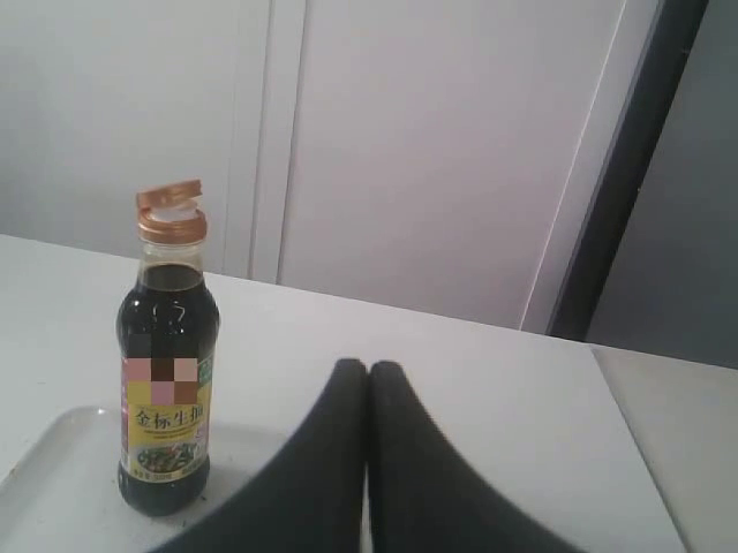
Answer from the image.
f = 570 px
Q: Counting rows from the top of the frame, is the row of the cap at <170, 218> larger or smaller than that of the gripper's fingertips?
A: smaller
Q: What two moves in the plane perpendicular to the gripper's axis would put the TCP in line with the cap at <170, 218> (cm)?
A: left by 11.7, then down by 3.0
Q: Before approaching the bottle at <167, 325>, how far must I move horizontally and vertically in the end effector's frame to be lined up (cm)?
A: left by 12.5, then down by 9.9
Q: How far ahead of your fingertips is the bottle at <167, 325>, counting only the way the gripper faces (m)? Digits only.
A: 0.226
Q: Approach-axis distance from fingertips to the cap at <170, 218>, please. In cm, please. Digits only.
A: 23.4
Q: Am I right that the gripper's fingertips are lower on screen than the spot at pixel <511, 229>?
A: yes
